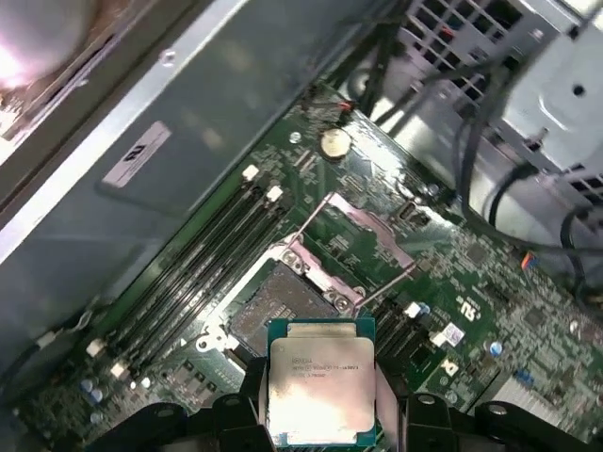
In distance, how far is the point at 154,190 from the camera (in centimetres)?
18.1

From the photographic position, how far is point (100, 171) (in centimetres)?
13.2

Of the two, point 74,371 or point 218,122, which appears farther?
point 74,371

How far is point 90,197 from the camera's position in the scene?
139 mm

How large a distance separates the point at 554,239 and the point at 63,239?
1.001 feet

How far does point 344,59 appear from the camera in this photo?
274 mm

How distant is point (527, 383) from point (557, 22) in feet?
0.716

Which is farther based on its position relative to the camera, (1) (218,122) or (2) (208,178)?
(2) (208,178)

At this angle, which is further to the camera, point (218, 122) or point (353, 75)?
point (353, 75)

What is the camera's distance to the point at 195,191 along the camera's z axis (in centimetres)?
23.1

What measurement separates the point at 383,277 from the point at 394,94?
5.33 inches

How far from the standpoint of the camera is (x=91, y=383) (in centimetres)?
23.9

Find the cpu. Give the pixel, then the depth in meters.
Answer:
(319, 378), 0.152 meters

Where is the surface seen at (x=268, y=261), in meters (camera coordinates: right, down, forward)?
(-0.020, 0.021, 0.251)

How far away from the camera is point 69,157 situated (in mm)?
105

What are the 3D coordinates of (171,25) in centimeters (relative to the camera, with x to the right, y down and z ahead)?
(-3.7, -5.9, 10.7)

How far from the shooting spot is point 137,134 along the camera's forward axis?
0.134 meters

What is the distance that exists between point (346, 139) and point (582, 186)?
16.9cm
